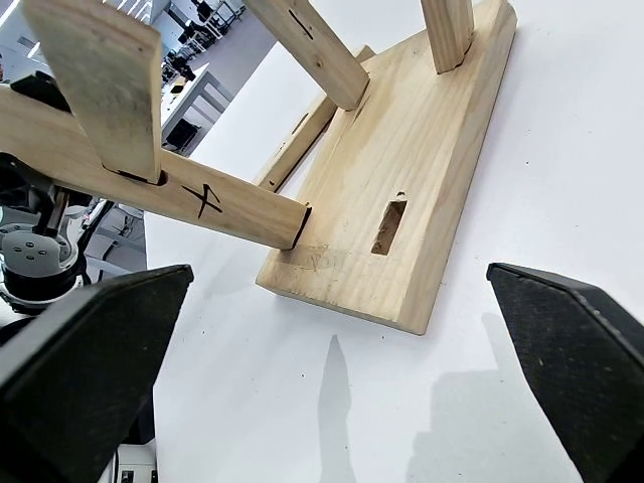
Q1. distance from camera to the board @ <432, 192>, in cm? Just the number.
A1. 15.7

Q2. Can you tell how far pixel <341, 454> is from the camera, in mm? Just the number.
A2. 153

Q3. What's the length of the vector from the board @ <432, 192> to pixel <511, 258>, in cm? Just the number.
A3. 4.8

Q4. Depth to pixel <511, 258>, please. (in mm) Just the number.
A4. 140

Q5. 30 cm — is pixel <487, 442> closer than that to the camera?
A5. yes

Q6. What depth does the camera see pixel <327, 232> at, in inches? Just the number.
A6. 8.1

